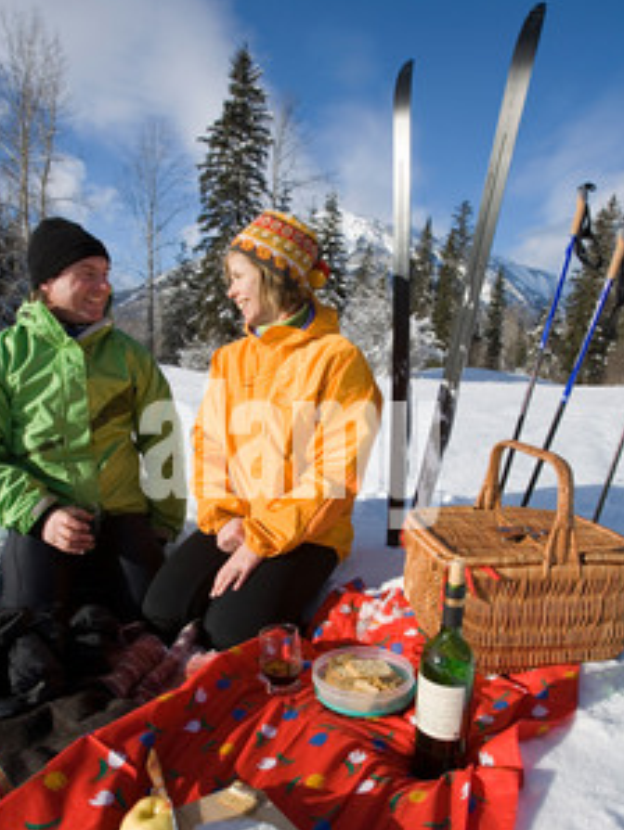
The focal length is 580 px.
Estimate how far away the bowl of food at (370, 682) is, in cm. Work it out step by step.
Opposite edges: (312, 681), (416, 681)
Actual size: about 32.4 cm
Size in the image = 416 - 312 = 104 px
Depth = focal length * actual size / size in the image = 580 * 32.4 / 104 = 180.7 cm
